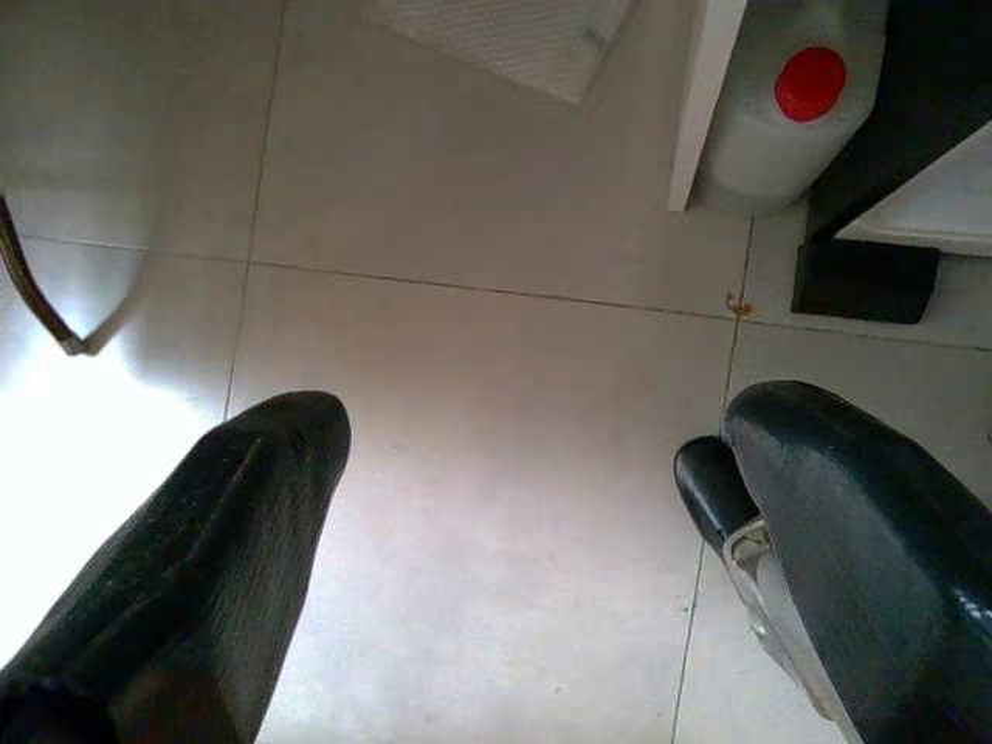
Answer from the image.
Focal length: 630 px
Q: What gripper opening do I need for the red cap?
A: My estimate is 4.1 cm.
